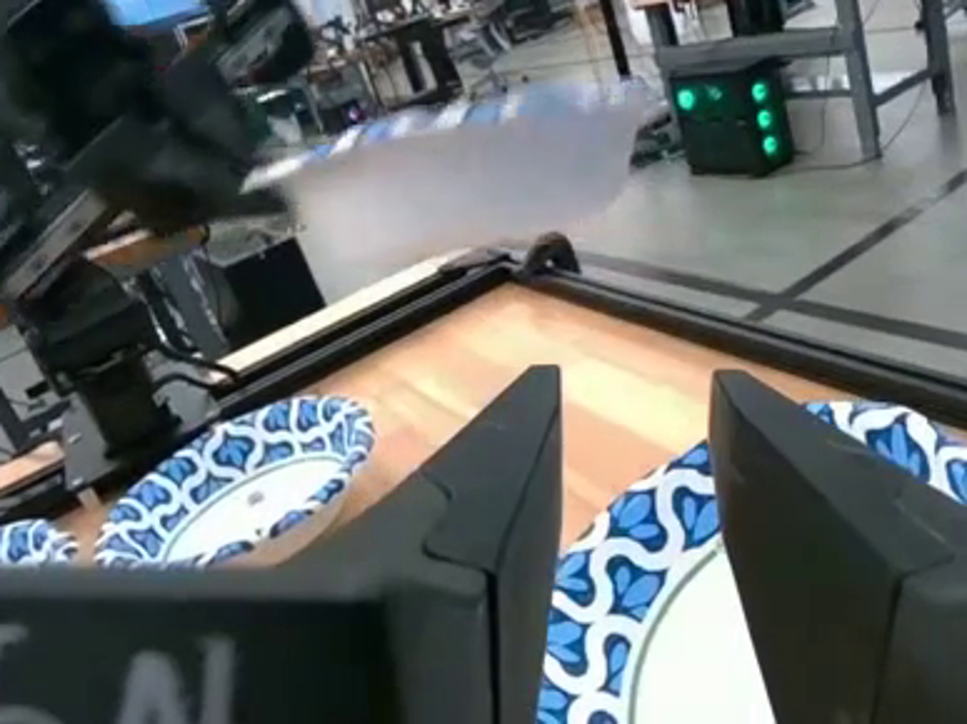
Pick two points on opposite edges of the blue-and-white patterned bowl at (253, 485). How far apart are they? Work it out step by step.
Actual size ≈ 17.8 cm
Edge pixels: (108, 517), (368, 452)
Size in pixels = sqrt((368 - 108)^2 + (517 - 452)^2) = 268 px
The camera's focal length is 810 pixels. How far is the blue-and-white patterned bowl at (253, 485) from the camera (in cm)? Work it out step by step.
Depth = focal length * actual size / size in pixels = 810 * 17.8 / 268 = 53.8 cm
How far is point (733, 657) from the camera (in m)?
0.330
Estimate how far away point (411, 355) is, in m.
0.744
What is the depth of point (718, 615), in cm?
33.5
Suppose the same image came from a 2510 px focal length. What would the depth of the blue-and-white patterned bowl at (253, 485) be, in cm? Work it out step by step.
Depth = focal length * actual size / size in pixels = 2510 * 17.8 / 268 = 166.7 cm
